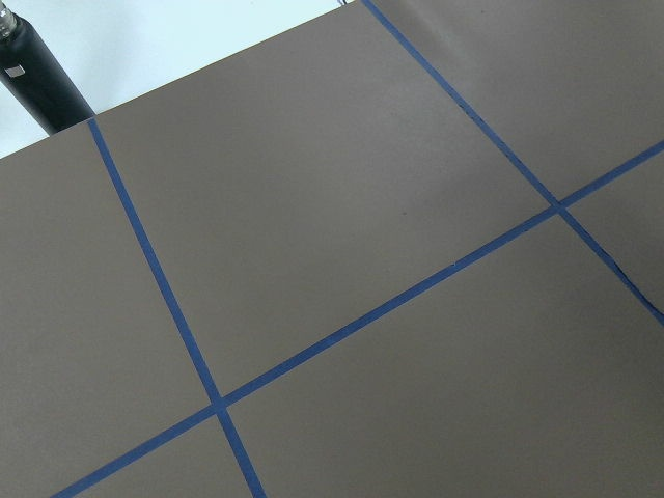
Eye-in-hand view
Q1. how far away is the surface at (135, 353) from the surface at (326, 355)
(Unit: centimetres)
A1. That's roughly 18.6 cm.

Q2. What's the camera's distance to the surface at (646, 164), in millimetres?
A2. It's roughly 528 mm from the lens.

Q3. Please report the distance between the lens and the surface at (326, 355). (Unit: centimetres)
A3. Maybe 45.7 cm.

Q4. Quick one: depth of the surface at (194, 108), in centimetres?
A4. Close to 59.8 cm.

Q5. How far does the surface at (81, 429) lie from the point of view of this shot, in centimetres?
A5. Somewhere near 44.0 cm.

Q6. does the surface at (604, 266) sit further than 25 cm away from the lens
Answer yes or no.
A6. Yes

